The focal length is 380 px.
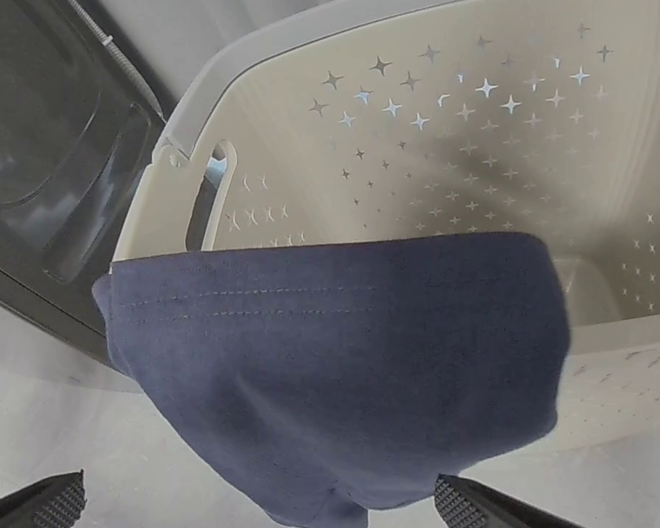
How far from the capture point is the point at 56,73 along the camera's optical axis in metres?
0.351

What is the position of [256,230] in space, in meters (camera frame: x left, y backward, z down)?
(0.059, -0.303, -0.028)

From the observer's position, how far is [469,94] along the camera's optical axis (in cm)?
30.0

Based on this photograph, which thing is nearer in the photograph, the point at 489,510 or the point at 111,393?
the point at 489,510

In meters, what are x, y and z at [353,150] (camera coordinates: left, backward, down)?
(-0.024, -0.357, -0.107)

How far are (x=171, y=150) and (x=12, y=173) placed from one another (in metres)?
0.234

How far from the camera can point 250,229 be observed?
294 millimetres

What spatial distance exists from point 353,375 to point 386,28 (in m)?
0.261

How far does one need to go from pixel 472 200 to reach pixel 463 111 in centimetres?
11.6

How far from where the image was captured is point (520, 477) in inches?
13.47

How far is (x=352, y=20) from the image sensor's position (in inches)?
10.18

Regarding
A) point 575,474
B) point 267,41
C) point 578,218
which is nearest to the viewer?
point 267,41

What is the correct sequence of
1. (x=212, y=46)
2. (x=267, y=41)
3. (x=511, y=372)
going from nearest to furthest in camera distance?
1. (x=511, y=372)
2. (x=267, y=41)
3. (x=212, y=46)

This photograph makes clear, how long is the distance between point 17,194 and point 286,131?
28.0 centimetres

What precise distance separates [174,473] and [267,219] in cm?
38.4

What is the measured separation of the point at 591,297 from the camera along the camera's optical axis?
1.361 ft

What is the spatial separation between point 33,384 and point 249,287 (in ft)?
2.722

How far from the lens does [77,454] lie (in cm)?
49.9

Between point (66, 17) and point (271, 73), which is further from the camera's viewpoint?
point (66, 17)

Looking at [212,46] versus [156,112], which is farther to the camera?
[212,46]

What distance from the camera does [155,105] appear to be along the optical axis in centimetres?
53.2

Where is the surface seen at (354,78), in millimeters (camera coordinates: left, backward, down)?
(-24, -295, -151)

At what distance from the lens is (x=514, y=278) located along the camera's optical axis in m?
0.105
